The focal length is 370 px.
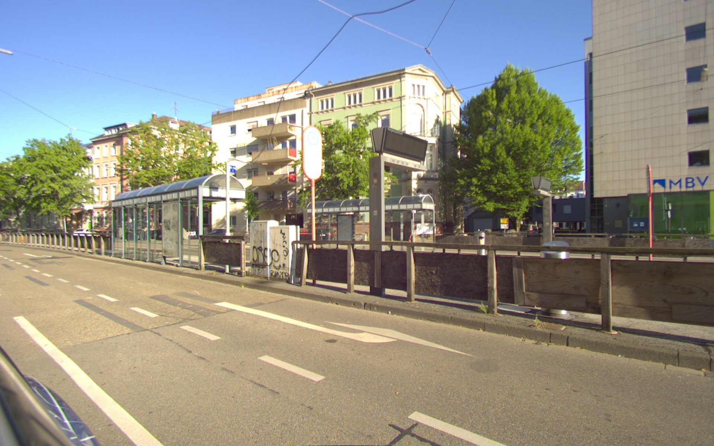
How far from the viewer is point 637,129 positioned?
1249 inches

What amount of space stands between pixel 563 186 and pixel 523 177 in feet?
11.2

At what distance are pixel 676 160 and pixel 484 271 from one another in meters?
34.9

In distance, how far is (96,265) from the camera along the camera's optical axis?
49.4ft

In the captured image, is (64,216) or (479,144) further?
(64,216)

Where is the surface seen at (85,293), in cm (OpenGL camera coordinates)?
(-605, -159, -845)

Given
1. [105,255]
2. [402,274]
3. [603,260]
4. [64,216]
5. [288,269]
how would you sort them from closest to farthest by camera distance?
1. [603,260]
2. [402,274]
3. [288,269]
4. [105,255]
5. [64,216]

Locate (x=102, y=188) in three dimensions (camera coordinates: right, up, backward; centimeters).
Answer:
(-4006, 519, -5968)

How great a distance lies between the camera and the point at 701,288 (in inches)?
159

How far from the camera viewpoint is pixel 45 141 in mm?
54352

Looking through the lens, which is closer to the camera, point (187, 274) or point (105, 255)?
point (187, 274)

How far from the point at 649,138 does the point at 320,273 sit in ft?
116

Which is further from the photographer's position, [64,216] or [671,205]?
[64,216]

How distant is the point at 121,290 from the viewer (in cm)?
884

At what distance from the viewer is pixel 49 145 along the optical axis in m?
55.0

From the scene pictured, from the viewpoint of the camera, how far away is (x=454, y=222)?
40709mm

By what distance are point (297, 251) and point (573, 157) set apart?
3096cm

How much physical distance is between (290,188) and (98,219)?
39314 mm

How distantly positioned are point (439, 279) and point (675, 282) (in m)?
2.94

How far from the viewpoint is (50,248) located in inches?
1006

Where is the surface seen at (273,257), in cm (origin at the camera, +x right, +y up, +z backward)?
(-191, -84, -911)

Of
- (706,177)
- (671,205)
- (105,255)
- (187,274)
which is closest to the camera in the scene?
(187,274)

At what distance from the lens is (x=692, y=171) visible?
2938 centimetres
